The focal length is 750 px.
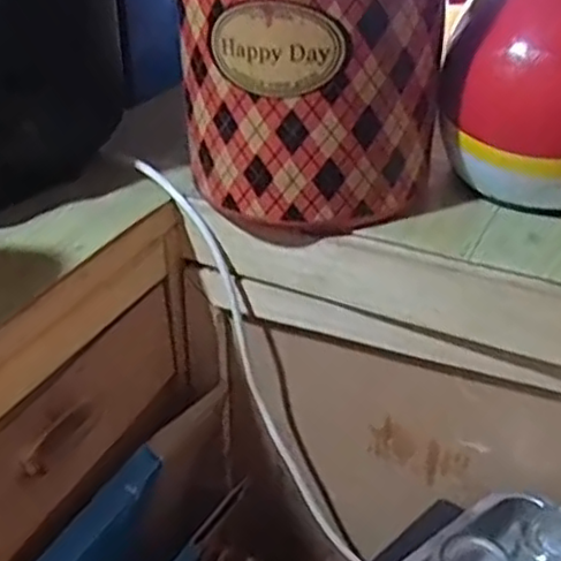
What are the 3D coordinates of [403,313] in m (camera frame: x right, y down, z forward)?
(0.124, 0.033, 0.769)

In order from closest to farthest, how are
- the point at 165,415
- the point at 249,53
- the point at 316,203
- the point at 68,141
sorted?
1. the point at 249,53
2. the point at 316,203
3. the point at 68,141
4. the point at 165,415

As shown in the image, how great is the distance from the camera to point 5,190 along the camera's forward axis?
80.7 centimetres

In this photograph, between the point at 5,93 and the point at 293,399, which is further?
the point at 293,399

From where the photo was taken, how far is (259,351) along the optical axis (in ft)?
2.972

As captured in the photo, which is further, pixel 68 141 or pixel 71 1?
pixel 68 141

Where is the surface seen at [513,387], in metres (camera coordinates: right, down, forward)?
(0.235, 0.108, 0.780)

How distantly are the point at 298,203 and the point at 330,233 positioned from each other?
0.048 m

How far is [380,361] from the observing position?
2.764ft

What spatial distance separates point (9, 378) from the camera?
0.662 metres

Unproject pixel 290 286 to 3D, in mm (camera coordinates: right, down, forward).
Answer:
(11, 6, 819)

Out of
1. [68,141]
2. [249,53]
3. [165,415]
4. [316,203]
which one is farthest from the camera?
[165,415]

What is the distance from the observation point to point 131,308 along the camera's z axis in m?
0.823

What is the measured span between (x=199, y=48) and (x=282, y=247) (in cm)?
22.3

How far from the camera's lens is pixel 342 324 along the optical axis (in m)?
0.817

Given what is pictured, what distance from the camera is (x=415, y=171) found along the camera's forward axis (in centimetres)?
77.3

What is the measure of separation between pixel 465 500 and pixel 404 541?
9.7cm

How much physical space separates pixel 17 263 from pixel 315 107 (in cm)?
31.6

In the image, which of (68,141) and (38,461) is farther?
(68,141)

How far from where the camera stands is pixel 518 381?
2.530ft

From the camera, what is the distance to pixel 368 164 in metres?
0.723

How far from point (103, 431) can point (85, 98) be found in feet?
1.190

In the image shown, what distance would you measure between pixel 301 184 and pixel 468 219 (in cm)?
16.9
